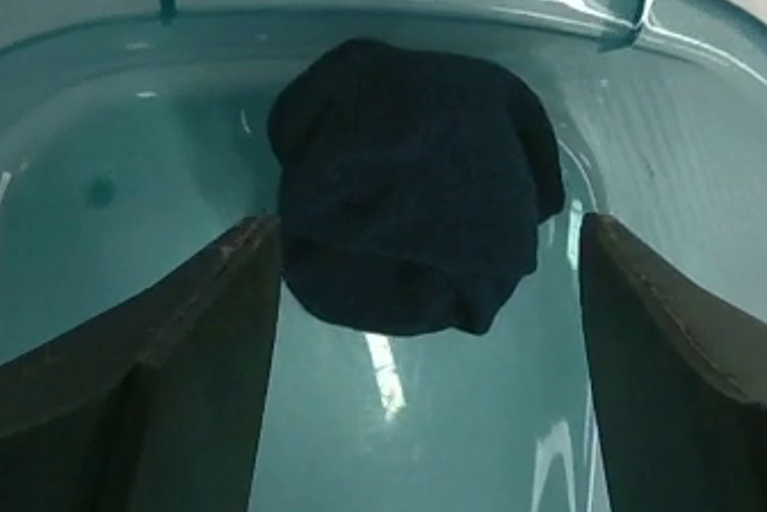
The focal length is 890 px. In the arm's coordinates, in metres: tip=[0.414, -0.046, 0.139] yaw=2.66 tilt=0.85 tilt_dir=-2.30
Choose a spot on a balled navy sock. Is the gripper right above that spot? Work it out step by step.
Balled navy sock: pixel (414, 181)
Where the gripper would land: (350, 185)
Offset right in the image ~ 0.017 m
Offset up in the image ~ 0.001 m
Image right, in the arm's axes = (cos(yaw), sin(yaw)) = (cos(2.66), sin(2.66)) = (-0.886, 0.463)
Image up, in the arm's axes = (-sin(yaw), cos(yaw)) = (-0.463, -0.886)
Move = offset right * image right + offset up * image up = 0.017 * (-0.886, 0.463) + 0.001 * (-0.463, -0.886) = (-0.016, 0.007) m
New position = tip + move = (0.414, -0.046) + (-0.016, 0.007) = (0.398, -0.039) m
Length of the move = sqrt((-0.016)**2 + 0.007**2) = 0.017 m
Lined up (within 0.02 m)? 0.017 < 0.02, so yes
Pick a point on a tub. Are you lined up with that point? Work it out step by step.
Tub: pixel (752, 67)
Where the gripper would land: (350, 185)
Offset right in the image ~ 0.088 m
Offset up in the image ~ 0.029 m
Image right, in the arm's axes = (cos(yaw), sin(yaw)) = (cos(2.66), sin(2.66)) = (-0.886, 0.463)
Image up, in the arm's axes = (-sin(yaw), cos(yaw)) = (-0.463, -0.886)
Move = offset right * image right + offset up * image up = 0.088 * (-0.886, 0.463) + 0.029 * (-0.463, -0.886) = (-0.091, 0.015) m
New position = tip + move = (0.414, -0.046) + (-0.091, 0.015) = (0.323, -0.031) m
Length of the move = sqrt((-0.091)**2 + 0.015**2) = 0.092 m
Lined up (within 0.02 m)? 0.092 >= 0.02, so no
